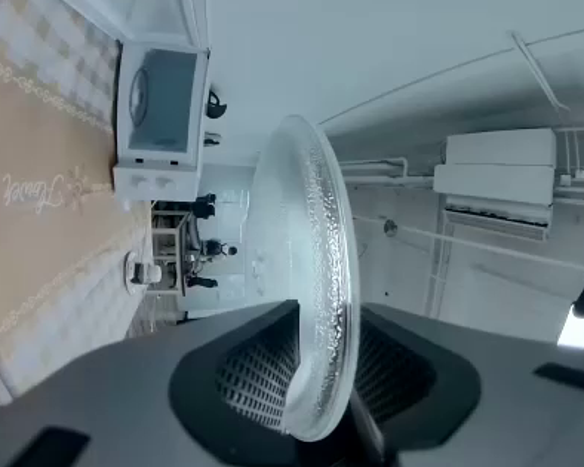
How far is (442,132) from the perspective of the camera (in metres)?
1.81

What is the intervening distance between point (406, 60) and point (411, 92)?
1.369 ft

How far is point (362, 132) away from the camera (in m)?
2.42

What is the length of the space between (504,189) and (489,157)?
26.1 centimetres

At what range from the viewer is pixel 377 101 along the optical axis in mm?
1435

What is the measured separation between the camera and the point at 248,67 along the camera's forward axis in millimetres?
1154

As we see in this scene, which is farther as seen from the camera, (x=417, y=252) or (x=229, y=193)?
(x=229, y=193)

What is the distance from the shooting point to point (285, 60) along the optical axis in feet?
3.39

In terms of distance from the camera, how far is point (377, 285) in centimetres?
351.0

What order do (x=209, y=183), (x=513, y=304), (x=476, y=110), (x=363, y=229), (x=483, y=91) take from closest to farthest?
(x=483, y=91) < (x=476, y=110) < (x=513, y=304) < (x=363, y=229) < (x=209, y=183)

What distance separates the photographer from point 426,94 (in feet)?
3.81

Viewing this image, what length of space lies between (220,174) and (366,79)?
5447 mm

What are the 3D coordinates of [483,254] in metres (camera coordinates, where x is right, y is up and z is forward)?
(1.972, -0.288, 1.852)

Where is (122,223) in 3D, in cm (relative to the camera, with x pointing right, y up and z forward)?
(-57.1, 1.8, 67.8)

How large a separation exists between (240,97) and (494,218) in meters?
2.26

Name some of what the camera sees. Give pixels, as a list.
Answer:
- cursive inscription (39, 190)
- tan table mat (20, 282)

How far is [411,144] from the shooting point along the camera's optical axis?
2317 millimetres

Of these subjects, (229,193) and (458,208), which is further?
(229,193)
